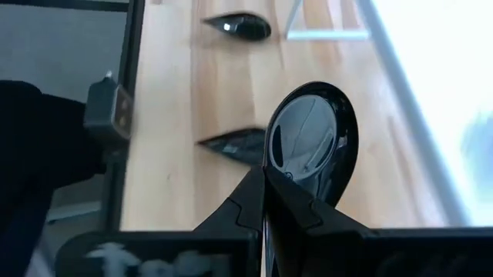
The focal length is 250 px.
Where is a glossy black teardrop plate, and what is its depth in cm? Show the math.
Pixel: (243, 25)
Edge pixels: (217, 16), (271, 34)
Size in the image = sqrt((271 - 217)^2 + (34 - 16)^2) = 57 px
Physical size: about 7.5 cm
Depth = focal length * physical size / size in the image = 250 * 7.5 / 57 = 32.9 cm
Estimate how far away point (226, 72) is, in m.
0.316
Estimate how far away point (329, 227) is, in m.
0.060
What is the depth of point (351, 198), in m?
0.278
